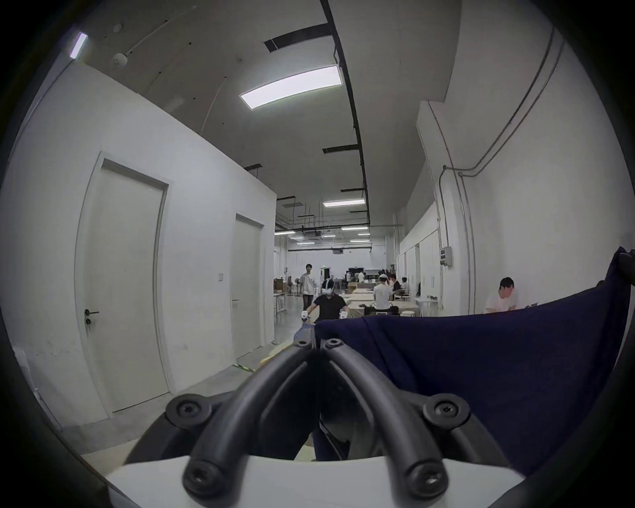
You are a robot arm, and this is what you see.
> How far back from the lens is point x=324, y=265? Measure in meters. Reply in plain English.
Seen from the camera, point x=324, y=265 lies at a depth of 7.587 meters.
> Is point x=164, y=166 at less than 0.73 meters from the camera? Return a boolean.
False
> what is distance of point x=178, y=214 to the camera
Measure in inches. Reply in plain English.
Relative to the camera, point x=178, y=214 sits at a depth of 64.8 inches.
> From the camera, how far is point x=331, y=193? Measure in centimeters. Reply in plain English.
The distance between the lens and point x=331, y=193 is 866.6 centimeters.
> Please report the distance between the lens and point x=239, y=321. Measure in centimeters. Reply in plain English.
Measured from the camera, point x=239, y=321 is 266.6 centimeters away.
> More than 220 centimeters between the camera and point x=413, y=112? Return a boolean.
True
